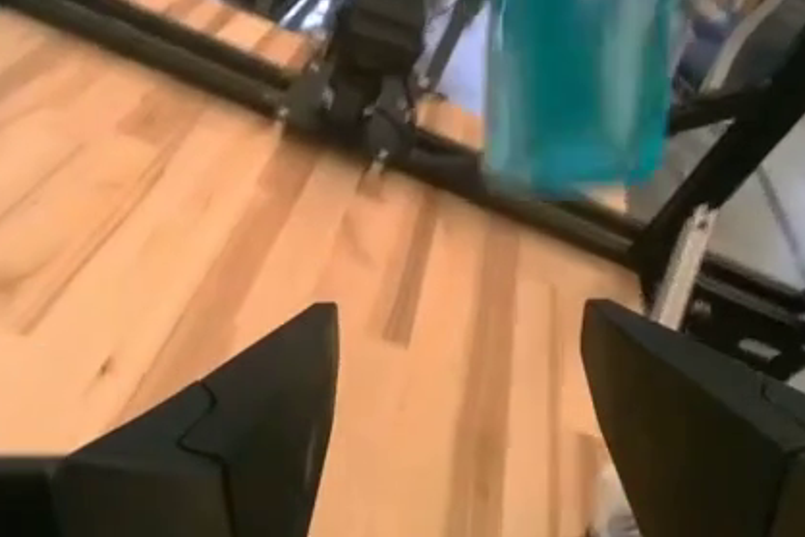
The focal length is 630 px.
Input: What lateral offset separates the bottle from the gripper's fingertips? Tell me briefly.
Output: Something like 0.7 inches right.
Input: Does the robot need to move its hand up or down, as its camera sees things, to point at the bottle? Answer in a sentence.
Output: The answer is up.
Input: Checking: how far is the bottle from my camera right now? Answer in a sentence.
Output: I'd estimate 4.2 inches.
